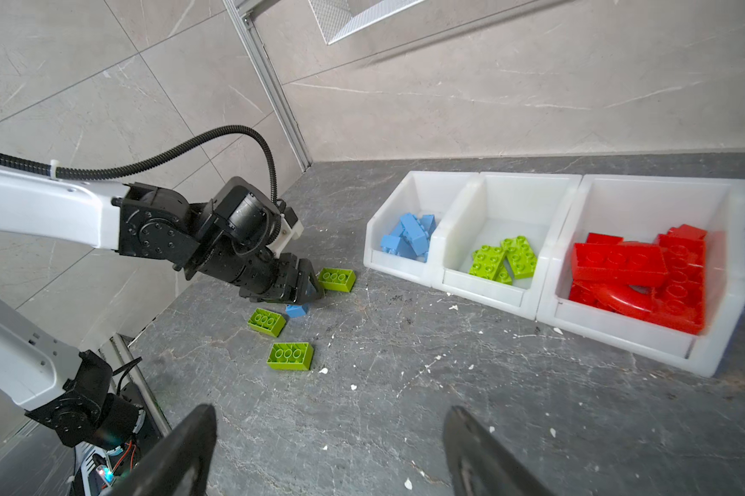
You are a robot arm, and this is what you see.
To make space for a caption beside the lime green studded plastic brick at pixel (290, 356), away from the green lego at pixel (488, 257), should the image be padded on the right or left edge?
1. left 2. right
1
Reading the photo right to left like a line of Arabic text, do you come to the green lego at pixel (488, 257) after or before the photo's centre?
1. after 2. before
2
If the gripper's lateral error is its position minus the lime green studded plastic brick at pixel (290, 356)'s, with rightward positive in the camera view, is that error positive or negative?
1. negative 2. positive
2
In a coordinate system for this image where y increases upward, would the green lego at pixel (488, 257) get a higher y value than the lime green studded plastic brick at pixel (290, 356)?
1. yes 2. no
1
